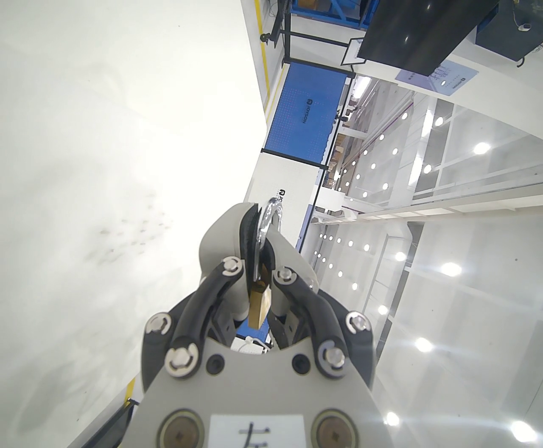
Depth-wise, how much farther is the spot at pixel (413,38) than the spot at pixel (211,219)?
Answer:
approx. 4ft
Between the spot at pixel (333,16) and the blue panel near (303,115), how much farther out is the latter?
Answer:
approx. 3ft
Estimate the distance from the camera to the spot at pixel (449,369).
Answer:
approx. 11ft
